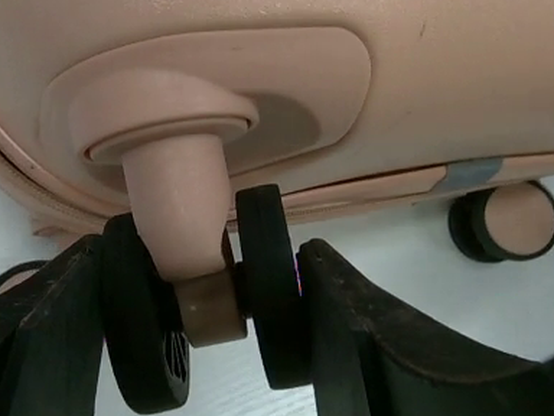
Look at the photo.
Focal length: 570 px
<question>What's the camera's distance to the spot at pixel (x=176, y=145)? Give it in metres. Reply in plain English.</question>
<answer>It's roughly 0.111m from the lens.</answer>
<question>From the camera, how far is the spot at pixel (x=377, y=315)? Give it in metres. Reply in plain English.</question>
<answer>The spot at pixel (x=377, y=315) sits about 0.094m away.</answer>
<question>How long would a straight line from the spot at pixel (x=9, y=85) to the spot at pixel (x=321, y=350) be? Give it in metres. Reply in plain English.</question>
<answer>About 0.086m apart.</answer>
